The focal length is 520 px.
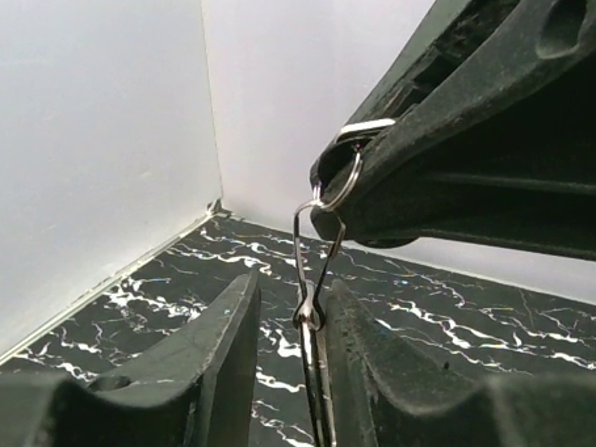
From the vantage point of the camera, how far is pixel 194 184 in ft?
2.927

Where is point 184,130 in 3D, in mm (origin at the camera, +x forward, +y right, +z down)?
(839, -185, -152)

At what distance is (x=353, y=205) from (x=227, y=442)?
60 millimetres

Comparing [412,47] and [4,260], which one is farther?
[4,260]

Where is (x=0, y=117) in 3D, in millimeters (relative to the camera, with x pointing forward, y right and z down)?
(581, -339, -121)

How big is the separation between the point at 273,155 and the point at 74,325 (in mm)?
400

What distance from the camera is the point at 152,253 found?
79.4 cm

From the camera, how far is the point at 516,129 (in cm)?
10.2

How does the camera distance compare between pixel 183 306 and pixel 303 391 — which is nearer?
pixel 303 391

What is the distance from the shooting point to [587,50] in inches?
2.77

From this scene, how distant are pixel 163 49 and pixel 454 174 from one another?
2.411ft

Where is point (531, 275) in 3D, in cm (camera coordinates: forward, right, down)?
(70.7, 32.1, 7.2)

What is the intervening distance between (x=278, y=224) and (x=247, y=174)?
107 mm

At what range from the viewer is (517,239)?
0.117 meters

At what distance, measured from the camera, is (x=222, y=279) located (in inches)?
28.41

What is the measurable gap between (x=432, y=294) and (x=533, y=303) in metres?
0.124

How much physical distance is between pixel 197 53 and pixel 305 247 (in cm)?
35.3

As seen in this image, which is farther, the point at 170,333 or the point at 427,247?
the point at 427,247

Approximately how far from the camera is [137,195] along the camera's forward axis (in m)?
0.784

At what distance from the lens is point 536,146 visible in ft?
0.341

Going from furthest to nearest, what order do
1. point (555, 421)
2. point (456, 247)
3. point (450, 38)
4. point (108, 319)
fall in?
1. point (456, 247)
2. point (108, 319)
3. point (450, 38)
4. point (555, 421)

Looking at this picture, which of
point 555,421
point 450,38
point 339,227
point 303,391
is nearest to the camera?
point 555,421

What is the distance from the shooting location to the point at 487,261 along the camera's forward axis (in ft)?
2.392
